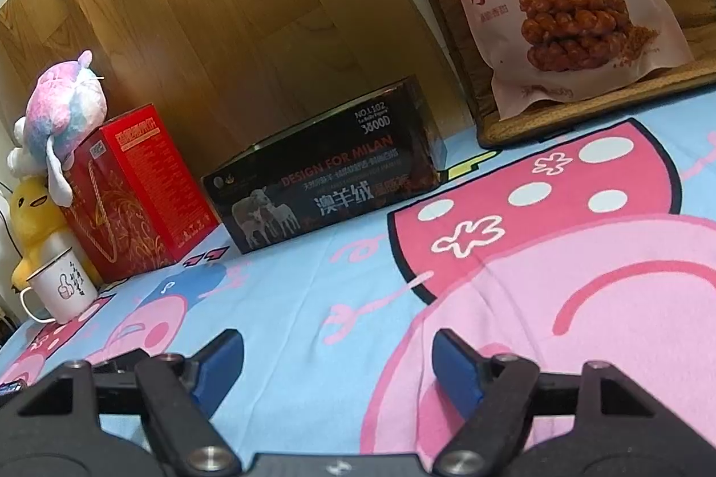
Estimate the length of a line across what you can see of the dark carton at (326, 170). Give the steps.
True size ≈ 8.7 cm
Opposite edges: (305, 121), (346, 218)
Size in pixels = √((346 − 305)² + (218 − 121)²) = 105 px
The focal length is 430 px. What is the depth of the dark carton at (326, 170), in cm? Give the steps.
Depth = focal length × true size ÷ size in pixels = 430 × 8.7 ÷ 105 = 35.6 cm
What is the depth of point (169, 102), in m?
0.55
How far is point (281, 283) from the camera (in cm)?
30.9
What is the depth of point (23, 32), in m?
0.53
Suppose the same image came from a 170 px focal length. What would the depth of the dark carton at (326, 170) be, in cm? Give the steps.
Depth = focal length × true size ÷ size in pixels = 170 × 8.7 ÷ 105 = 14.1 cm
